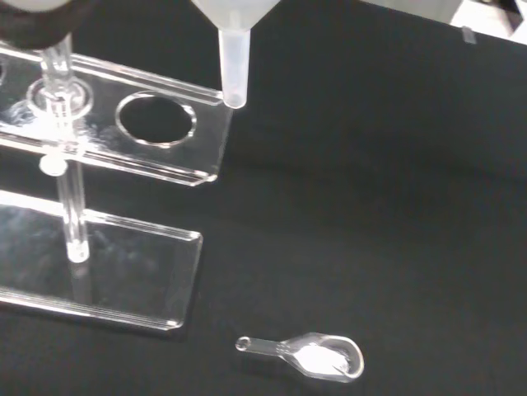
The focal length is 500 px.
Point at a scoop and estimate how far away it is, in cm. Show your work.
Position in the image: (320, 356)
Edges: (235, 343), (364, 363)
Size in the image = sqrt((364 - 235)**2 + (363 - 343)**2) = 131 px
Actual size ~ 10.9 cm
Depth = focal length * actual size / size in the image = 500 * 10.9 / 131 = 41.6 cm
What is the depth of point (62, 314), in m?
0.405
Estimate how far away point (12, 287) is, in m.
0.408
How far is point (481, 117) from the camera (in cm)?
69.4
